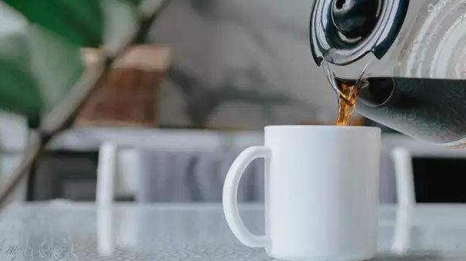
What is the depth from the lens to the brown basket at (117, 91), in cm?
201.2
